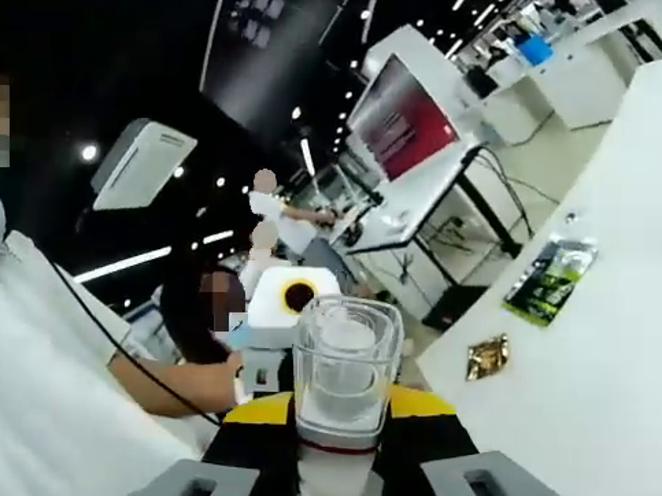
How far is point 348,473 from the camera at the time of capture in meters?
0.079

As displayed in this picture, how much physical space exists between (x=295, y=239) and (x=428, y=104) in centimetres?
196.1

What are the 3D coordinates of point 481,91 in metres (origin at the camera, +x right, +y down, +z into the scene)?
(1.823, -1.969, 2.841)

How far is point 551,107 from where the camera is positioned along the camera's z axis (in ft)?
8.450

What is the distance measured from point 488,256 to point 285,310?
1997 mm

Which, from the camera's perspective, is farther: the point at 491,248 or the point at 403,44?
the point at 403,44

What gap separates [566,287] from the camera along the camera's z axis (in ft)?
0.920

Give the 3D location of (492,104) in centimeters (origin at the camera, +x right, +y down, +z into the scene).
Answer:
(193.2, -177.6, 281.3)

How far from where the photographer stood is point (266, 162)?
4491 mm

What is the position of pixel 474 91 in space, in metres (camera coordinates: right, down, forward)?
(1.767, -1.996, 2.919)

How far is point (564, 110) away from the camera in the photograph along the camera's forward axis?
1882 mm

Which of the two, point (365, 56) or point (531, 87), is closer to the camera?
point (531, 87)

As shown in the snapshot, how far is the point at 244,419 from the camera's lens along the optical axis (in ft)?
0.257

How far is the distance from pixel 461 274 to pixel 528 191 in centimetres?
101.6

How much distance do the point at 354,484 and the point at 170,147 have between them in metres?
2.899

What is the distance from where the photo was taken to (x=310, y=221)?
7.692ft

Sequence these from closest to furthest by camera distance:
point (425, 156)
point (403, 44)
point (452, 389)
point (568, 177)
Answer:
point (452, 389), point (425, 156), point (568, 177), point (403, 44)

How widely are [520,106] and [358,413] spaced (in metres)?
3.886

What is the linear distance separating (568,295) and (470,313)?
0.174 meters

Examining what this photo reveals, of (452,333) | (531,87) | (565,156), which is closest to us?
(452,333)

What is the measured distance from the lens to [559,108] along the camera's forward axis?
1.916 m

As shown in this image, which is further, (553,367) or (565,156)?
(565,156)

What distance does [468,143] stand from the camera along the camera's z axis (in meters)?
0.472
